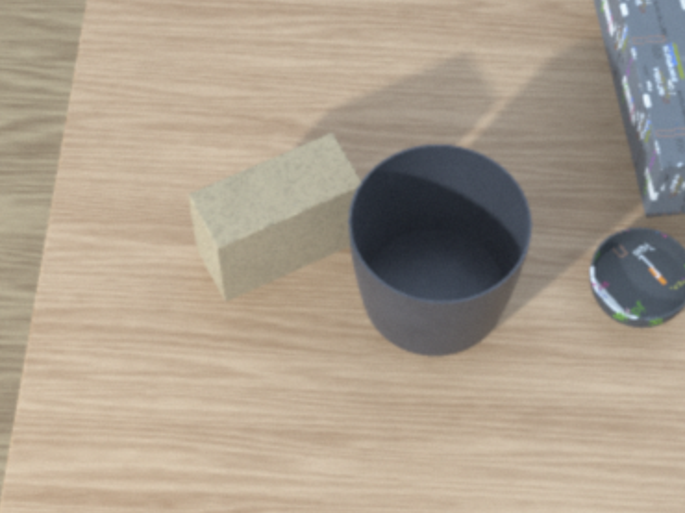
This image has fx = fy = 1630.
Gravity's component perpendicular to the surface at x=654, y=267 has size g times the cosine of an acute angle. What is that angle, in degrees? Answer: 0°.
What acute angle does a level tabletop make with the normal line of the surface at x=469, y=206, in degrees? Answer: 7°.
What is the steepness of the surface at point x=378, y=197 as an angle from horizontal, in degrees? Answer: 85°.
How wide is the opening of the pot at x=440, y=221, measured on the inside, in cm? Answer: 11 centimetres.
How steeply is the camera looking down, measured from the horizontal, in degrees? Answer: 61°.
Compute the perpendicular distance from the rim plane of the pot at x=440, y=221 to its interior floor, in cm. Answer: 9 centimetres.
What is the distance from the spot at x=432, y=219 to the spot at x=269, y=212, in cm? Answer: 12 centimetres.
